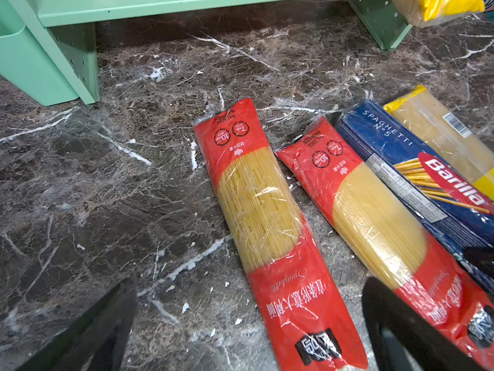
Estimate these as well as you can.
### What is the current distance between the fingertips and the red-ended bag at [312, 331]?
0.153 meters

